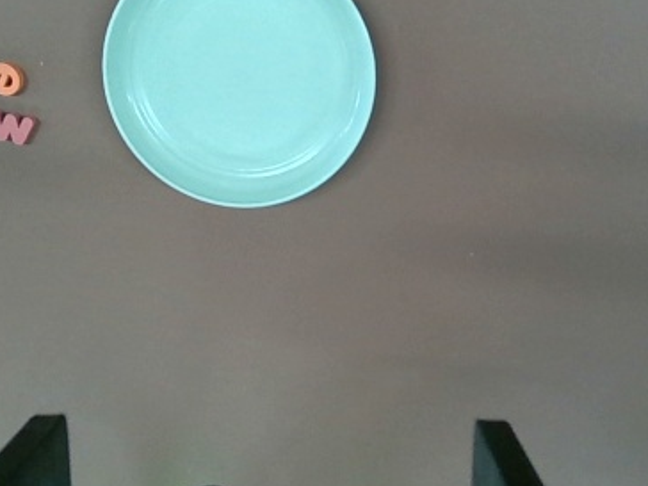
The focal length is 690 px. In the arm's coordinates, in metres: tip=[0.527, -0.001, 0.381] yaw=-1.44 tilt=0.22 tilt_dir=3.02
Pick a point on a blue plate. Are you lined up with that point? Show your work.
Blue plate: at (237, 64)
Going straight down, the gripper lands at: (330, 100)
Error right in the image ~ -0.070 m
Error up in the image ~ 0.027 m
Image right, in the arm's axes = (cos(yaw), sin(yaw)) = (cos(-1.44), sin(-1.44)) = (0.130, -0.991)
Image up, in the arm's axes = (-sin(yaw), cos(yaw)) = (0.991, 0.130)
Move = error right * image right + error up * image up = -0.070 * (0.130, -0.991) + 0.027 * (0.991, 0.130) = (0.018, 0.073) m
Target = tip + move = (0.527, -0.001) + (0.018, 0.073) = (0.545, 0.072) m
Length of the move = sqrt(0.018**2 + 0.073**2) = 0.075 m
Lined up (within 0.02 m)? 0.075 >= 0.02, so no
